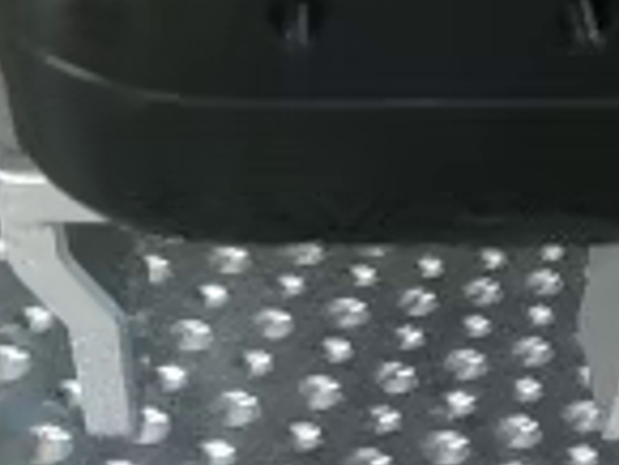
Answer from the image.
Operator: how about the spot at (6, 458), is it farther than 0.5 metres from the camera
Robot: no
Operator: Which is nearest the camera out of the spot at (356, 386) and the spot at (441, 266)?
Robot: the spot at (356, 386)
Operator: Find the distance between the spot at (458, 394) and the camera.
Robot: 0.274 metres
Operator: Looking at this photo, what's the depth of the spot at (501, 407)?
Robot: 0.274 metres
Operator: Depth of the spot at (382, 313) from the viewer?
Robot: 0.286 metres
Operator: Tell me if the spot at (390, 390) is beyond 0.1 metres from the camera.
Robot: yes
